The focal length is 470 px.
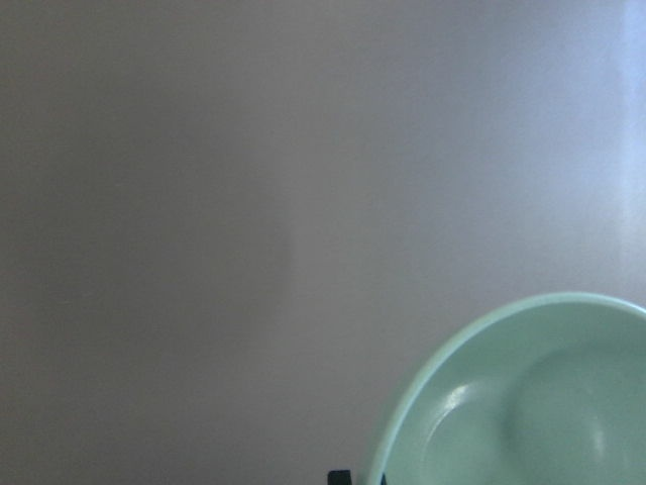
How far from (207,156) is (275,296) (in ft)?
0.29

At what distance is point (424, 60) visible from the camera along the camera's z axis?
12.76 inches

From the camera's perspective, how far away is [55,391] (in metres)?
0.23

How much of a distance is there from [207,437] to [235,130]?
0.17m

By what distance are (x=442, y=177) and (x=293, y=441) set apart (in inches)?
7.84

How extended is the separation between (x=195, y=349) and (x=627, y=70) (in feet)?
1.41

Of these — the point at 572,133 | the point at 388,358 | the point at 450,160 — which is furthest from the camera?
the point at 572,133

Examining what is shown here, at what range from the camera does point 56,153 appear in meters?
0.23

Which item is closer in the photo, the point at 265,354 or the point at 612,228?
the point at 265,354

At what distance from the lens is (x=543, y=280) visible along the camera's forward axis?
36.8cm

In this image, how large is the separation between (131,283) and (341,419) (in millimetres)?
151

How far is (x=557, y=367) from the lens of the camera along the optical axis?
0.653 feet

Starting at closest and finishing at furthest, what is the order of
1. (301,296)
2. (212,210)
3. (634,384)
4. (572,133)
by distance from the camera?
1. (634,384)
2. (212,210)
3. (301,296)
4. (572,133)

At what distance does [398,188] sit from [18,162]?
0.708 feet

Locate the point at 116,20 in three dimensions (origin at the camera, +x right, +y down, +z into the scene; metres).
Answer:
(-0.108, -0.117, 0.244)

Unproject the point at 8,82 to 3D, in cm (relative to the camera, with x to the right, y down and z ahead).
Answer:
(-15.1, -7.8, 22.4)

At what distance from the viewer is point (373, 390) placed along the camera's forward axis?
0.997 ft

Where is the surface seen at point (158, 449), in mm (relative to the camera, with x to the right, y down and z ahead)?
(-88, 109, 250)

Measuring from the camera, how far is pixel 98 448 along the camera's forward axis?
0.24 metres

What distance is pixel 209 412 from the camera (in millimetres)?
261

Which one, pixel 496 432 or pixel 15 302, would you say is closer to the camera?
pixel 496 432

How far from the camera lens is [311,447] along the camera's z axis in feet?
0.94

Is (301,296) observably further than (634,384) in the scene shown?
Yes
